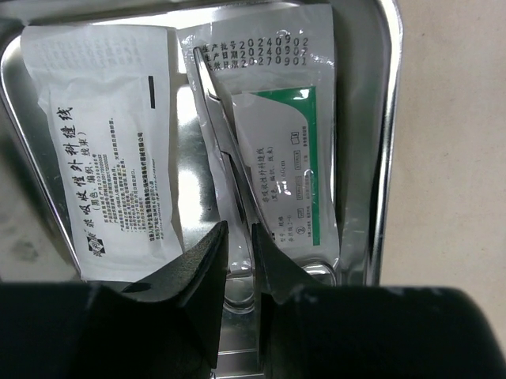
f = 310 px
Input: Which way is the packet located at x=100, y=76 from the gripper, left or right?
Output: left
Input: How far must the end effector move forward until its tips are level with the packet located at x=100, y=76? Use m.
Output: 0.029 m
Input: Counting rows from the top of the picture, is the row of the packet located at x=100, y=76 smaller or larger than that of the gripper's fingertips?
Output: smaller
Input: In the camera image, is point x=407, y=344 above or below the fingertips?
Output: below
